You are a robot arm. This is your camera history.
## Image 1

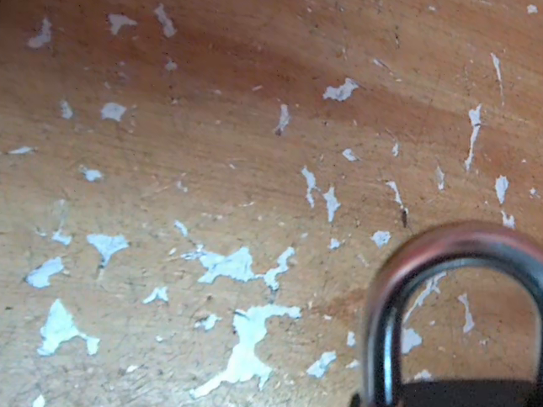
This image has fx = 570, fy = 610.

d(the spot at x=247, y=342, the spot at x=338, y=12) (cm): 10.4
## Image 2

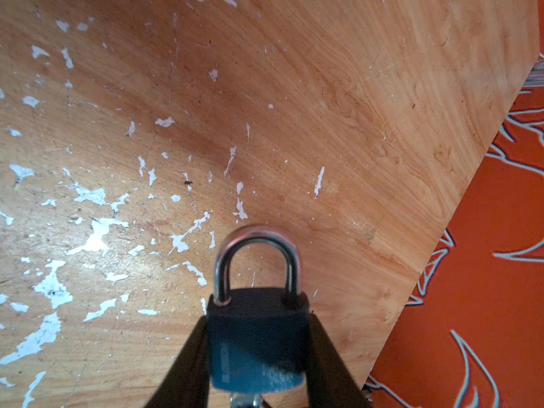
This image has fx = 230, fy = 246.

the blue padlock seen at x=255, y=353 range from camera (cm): 8.1
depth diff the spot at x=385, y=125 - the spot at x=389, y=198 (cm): -5.3
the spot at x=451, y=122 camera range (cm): 35.6
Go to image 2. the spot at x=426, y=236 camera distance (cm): 43.8
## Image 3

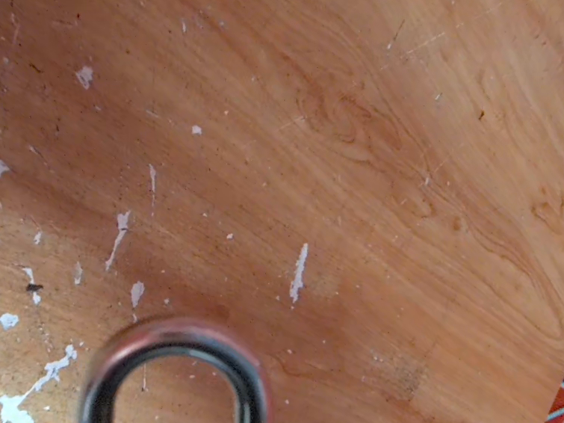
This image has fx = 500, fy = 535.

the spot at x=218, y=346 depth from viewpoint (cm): 7.6
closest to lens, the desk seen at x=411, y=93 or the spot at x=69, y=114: spot at x=69, y=114
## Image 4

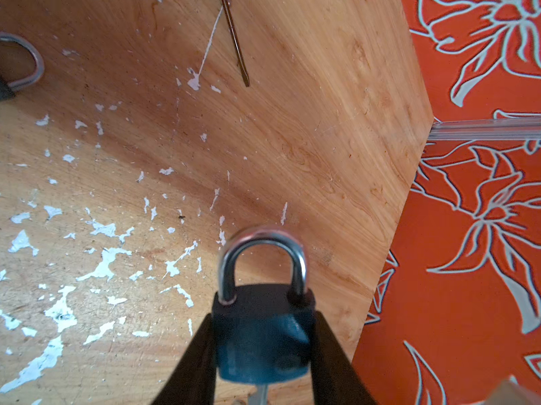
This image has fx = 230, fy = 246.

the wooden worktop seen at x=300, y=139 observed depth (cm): 29.5
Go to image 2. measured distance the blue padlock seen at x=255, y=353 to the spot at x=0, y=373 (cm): 18.2
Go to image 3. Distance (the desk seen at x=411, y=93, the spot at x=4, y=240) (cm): 22.2
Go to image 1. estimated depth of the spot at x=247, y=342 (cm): 19.8
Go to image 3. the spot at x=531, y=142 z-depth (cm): 39.6
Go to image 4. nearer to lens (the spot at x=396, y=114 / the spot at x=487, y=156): spot at x=396, y=114
